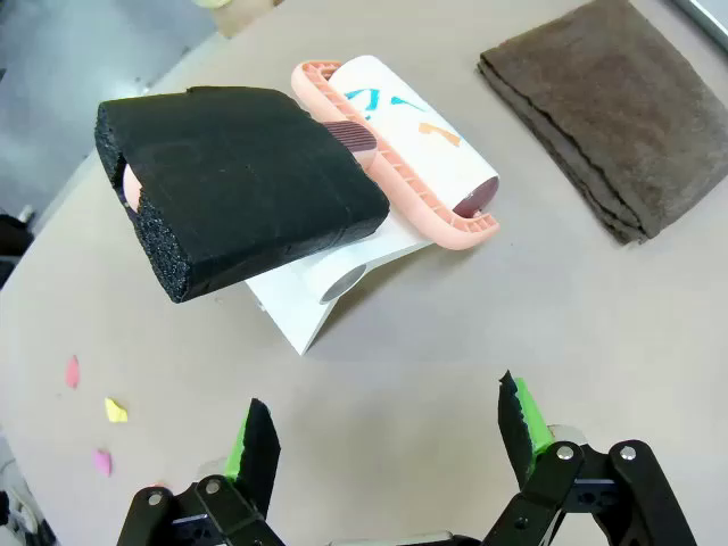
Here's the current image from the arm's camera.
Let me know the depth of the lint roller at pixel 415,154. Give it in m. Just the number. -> 0.188
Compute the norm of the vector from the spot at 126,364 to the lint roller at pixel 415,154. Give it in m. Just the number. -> 0.245
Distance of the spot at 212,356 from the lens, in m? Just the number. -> 0.254
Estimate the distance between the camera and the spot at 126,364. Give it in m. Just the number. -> 0.263
